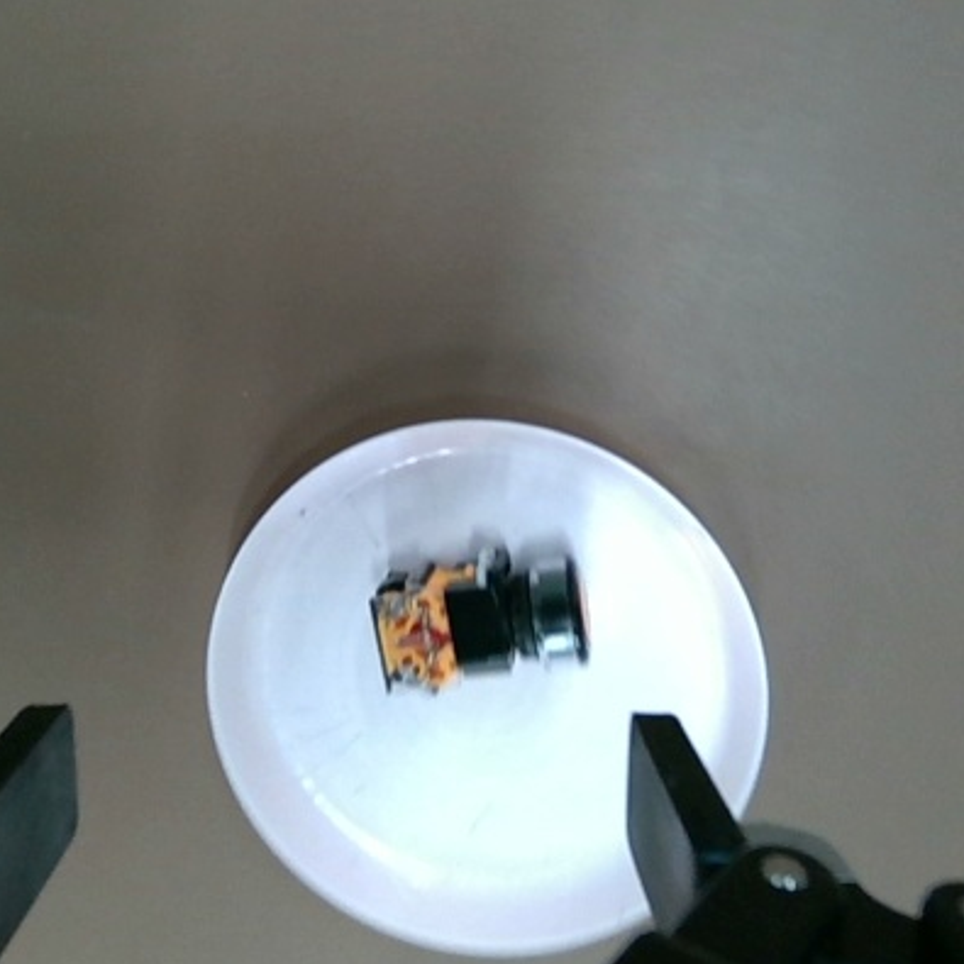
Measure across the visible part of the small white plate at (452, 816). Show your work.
Physical span ≈ 18.4 cm
Opposite edges: (306, 880), (662, 488)
Span in the image = √((662 - 306)² + (880 - 488)²) = 530 px
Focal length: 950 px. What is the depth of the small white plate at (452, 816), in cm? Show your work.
Distance = focal length × physical span / span in the image = 950 × 18.4 / 530 = 33.0 cm
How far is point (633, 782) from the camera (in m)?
0.143
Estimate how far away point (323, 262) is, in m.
0.316
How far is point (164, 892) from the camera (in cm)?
35.5
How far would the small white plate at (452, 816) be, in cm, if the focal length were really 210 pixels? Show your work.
Distance = focal length × physical span / span in the image = 210 × 18.4 / 530 = 7.3 cm
